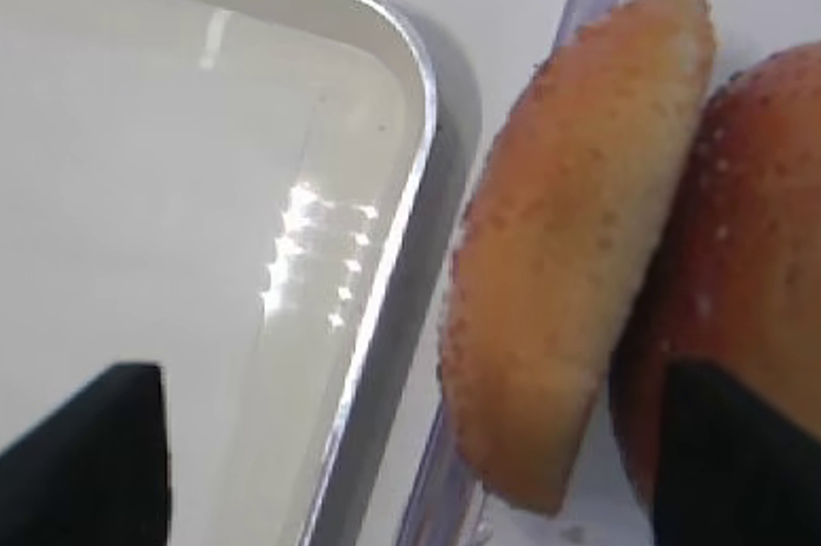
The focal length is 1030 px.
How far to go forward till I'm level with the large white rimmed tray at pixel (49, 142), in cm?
15.1 cm
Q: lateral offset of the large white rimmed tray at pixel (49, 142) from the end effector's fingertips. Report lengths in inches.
left 3.6 in
